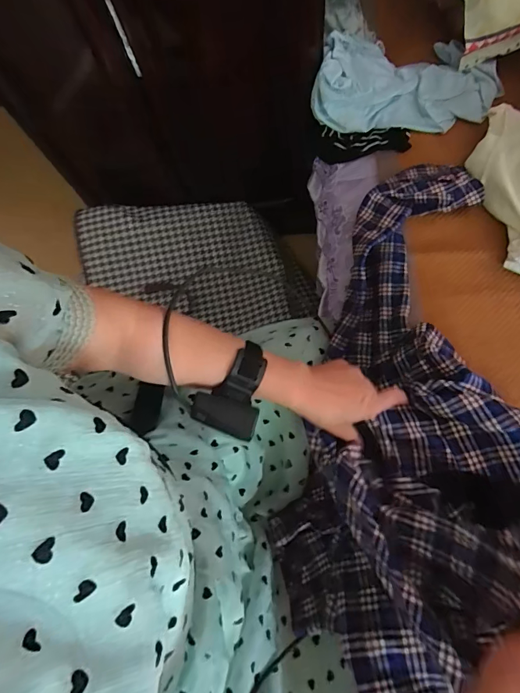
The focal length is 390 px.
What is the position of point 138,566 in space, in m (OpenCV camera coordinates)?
(-0.066, 0.115, 0.258)

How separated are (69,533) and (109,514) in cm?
2.8

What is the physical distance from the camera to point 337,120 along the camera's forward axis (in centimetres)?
70.0

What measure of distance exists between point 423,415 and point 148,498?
36.5cm

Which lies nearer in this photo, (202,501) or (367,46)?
(202,501)

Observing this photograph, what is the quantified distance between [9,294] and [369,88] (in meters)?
0.734

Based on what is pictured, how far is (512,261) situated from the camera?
1.889 ft

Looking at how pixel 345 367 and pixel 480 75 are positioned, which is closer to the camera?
pixel 345 367

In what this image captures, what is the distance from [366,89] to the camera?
66.4 cm

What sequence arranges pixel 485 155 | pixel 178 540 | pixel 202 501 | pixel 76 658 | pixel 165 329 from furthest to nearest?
pixel 485 155 → pixel 202 501 → pixel 165 329 → pixel 178 540 → pixel 76 658

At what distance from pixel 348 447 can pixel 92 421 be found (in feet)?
1.059

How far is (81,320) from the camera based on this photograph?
323mm

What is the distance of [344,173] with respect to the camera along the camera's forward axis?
2.348ft

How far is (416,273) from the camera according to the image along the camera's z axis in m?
0.601

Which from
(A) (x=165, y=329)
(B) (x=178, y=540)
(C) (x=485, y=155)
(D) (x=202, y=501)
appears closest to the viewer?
(B) (x=178, y=540)

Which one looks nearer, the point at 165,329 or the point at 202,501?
the point at 165,329

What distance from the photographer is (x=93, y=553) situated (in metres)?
0.236

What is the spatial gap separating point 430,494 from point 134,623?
36.1cm

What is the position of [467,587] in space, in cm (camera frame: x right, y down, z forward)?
(21.1, 22.8, 44.2)

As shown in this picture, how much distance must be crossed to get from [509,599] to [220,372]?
0.343 m

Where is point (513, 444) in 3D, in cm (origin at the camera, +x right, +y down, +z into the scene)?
(29.7, 10.3, 47.2)

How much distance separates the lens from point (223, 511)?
0.511m

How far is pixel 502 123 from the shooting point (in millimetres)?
608
